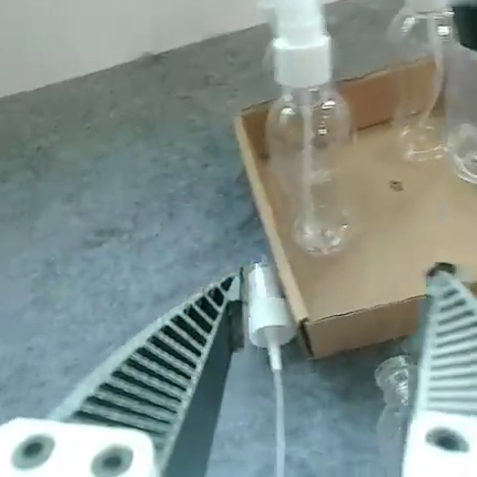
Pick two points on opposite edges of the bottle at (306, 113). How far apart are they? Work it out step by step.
Real size ~ 3.6 cm
Opposite edges: (269, 113), (348, 113)
Size in pixels = 348 - 269 = 79 px
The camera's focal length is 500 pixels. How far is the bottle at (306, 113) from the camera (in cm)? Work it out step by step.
Distance from the camera = focal length * real size / size in pixels = 500 * 3.6 / 79 = 22.8 cm
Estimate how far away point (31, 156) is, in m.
0.393
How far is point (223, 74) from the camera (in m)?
0.415
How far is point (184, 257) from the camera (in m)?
0.301
